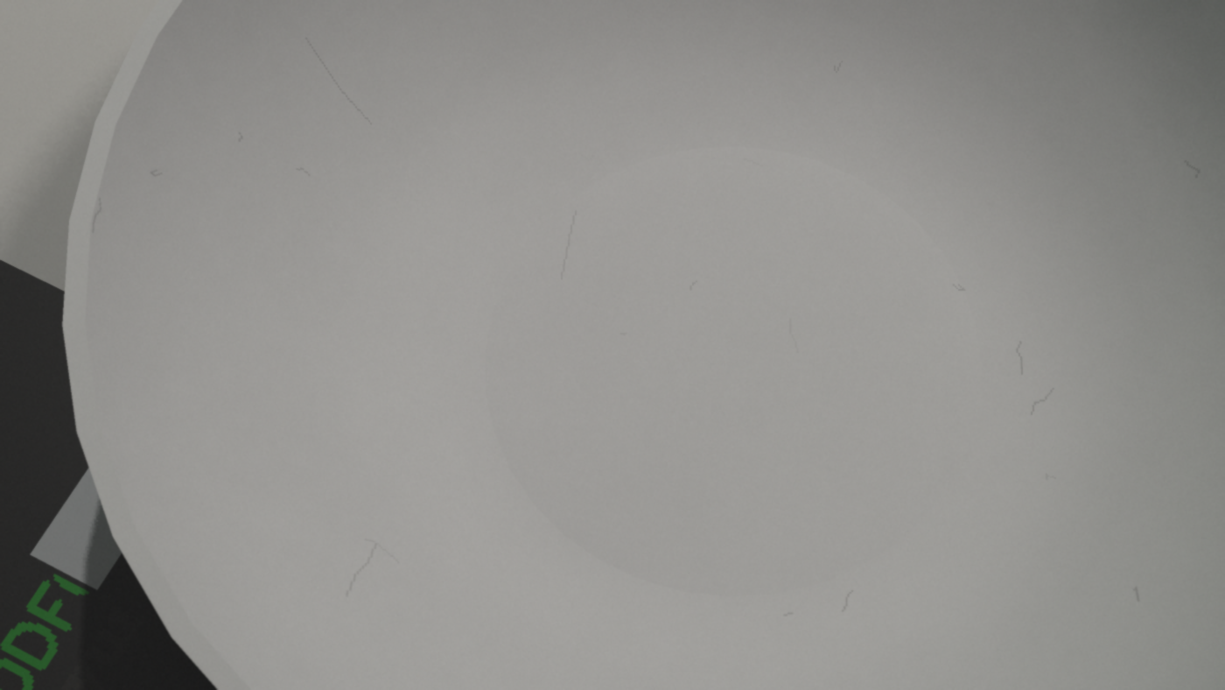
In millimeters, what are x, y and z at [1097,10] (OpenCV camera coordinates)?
(74, -51, 337)

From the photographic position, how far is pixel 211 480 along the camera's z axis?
304 millimetres

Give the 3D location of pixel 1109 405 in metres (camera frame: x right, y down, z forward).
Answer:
(0.073, 0.009, 0.324)

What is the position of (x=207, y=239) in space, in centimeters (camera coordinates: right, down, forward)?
(-5.9, -1.5, 32.1)

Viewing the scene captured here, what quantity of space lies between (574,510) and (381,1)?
8.5 centimetres

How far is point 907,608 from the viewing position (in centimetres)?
31.5

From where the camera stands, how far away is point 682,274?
1.117 feet

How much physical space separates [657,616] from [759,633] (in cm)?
1.5

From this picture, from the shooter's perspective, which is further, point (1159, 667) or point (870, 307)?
point (870, 307)

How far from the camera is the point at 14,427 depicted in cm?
33.7

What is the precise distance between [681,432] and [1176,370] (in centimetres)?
7.3

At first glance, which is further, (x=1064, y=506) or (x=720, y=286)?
(x=720, y=286)

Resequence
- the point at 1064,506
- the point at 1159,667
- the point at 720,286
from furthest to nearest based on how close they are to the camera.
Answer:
1. the point at 720,286
2. the point at 1064,506
3. the point at 1159,667

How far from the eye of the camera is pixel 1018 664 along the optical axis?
303mm

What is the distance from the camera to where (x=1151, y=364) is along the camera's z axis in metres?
0.324

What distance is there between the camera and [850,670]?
310mm

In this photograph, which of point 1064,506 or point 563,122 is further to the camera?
point 563,122

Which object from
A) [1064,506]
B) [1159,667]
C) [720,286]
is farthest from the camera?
[720,286]

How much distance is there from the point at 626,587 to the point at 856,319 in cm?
5.5

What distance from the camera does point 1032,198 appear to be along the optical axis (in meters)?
0.341

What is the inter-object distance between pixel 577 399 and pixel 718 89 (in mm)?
59

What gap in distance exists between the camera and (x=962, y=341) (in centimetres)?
33.4

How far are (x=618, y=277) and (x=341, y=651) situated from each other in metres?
0.078
